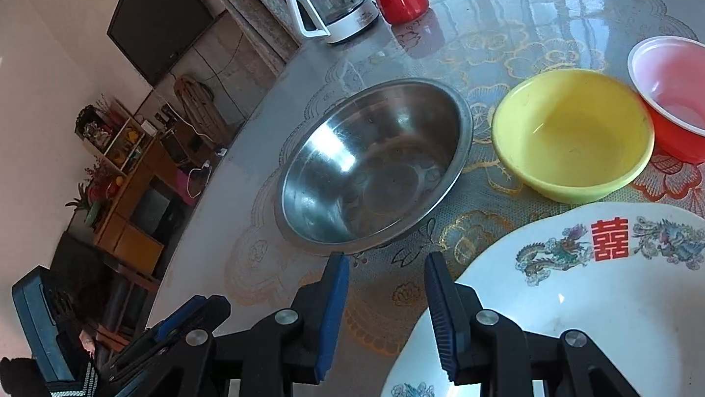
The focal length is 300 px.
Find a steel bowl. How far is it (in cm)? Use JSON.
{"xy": [372, 159], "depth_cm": 29.6}
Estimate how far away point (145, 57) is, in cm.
138.4
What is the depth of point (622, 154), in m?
0.164
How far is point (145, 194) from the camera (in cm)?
227.0
